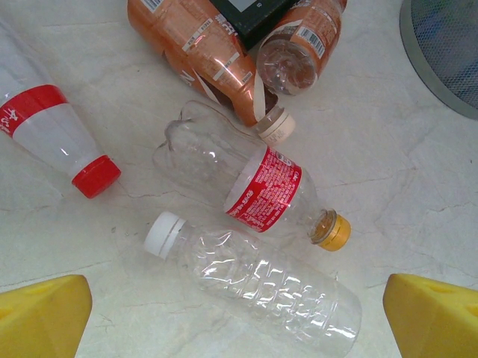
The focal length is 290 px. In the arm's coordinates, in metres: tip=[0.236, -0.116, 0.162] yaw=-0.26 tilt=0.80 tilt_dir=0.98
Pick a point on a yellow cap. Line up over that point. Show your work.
Yellow cap: pixel (338, 233)
Where the gripper would land: (176, 277)
Offset right in the image ≈ 0.116 m
Offset up in the image ≈ 0.031 m
Image right, in the arm's axes = (cos(yaw), sin(yaw)) = (cos(-0.26), sin(-0.26)) = (0.966, -0.257)
Image up, in the arm's axes = (-sin(yaw), cos(yaw)) = (0.257, 0.966)
Move = offset right × image right + offset up × image up = 0.116 × (0.966, -0.257) + 0.031 × (0.257, 0.966) = (0.120, 0.000) m
Target = tip + move = (0.236, -0.116) + (0.120, 0.000) = (0.356, -0.116) m
Distance to move = √(0.120² + 0.000²) = 0.120 m
Lined up before the move (within 0.02 m)? 0.120 ≥ 0.02, so no
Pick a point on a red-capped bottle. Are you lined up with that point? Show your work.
Red-capped bottle: pixel (45, 130)
Where the gripper would land: (176, 277)
Offset right in the image ≈ -0.093 m
Offset up in the image ≈ 0.091 m
Image right, in the arm's axes = (cos(yaw), sin(yaw)) = (cos(-0.26), sin(-0.26)) = (0.966, -0.257)
Image up, in the arm's axes = (-sin(yaw), cos(yaw)) = (0.257, 0.966)
Move = offset right × image right + offset up × image up = -0.093 × (0.966, -0.257) + 0.091 × (0.257, 0.966) = (-0.066, 0.112) m
Target = tip + move = (0.236, -0.116) + (-0.066, 0.112) = (0.170, -0.004) m
Distance to move = √((-0.066)² + 0.112²) = 0.130 m
Lined up (within 0.02 m)? 0.130 ≥ 0.02, so no
